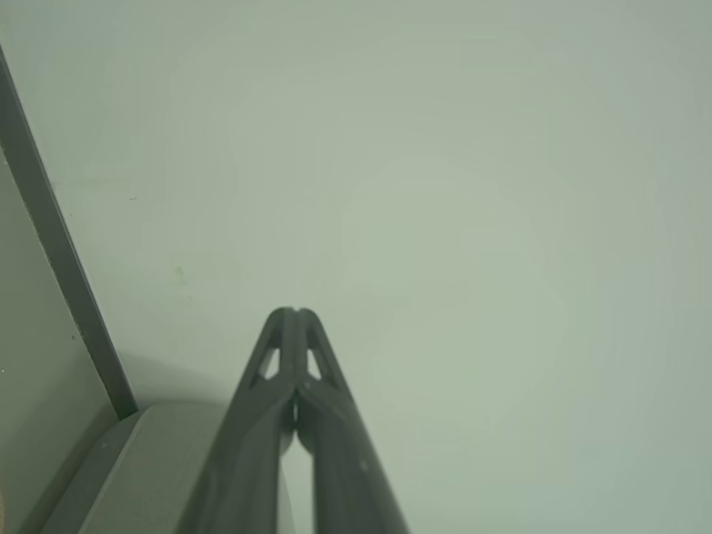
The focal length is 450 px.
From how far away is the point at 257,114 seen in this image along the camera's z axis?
1.577ft

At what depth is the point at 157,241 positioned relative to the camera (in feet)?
1.776

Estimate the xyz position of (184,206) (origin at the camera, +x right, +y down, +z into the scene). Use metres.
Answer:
(-0.207, -0.074, 0.521)

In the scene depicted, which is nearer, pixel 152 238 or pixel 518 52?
pixel 518 52

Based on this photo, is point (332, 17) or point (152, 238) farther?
point (152, 238)

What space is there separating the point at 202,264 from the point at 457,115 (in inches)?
13.30

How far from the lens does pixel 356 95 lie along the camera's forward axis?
473mm

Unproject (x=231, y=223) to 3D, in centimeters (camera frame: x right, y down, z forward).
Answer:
(-15.0, -5.3, 52.7)

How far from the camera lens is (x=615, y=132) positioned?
0.474 m

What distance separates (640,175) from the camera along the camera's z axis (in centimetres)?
48.8

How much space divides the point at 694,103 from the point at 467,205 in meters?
0.217

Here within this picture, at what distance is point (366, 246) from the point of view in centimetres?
53.2

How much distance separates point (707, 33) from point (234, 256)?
1.673 ft

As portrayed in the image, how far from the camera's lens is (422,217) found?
1.694ft

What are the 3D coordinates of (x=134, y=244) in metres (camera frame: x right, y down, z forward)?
(-0.286, -0.031, 0.544)

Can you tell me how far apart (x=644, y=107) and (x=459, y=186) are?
0.581 feet

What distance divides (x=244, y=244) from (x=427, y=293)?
0.230 m

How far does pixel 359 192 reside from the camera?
1.670ft

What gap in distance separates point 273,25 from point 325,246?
0.235 meters

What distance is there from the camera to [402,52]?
458mm
